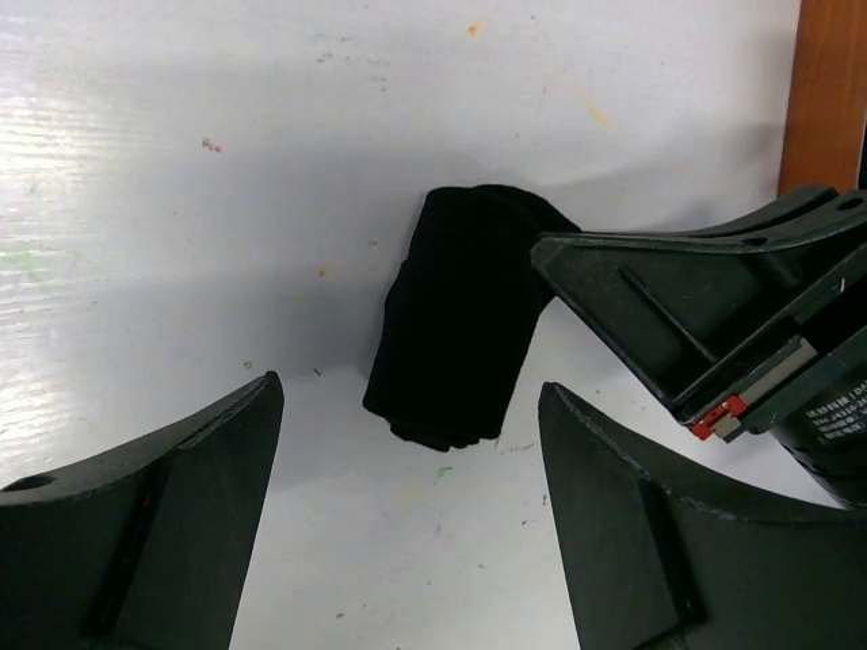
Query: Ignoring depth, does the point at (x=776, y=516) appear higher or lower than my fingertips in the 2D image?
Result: lower
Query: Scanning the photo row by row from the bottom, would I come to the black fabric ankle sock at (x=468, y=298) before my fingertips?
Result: no
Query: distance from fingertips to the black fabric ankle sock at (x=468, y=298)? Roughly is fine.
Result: roughly 5 cm
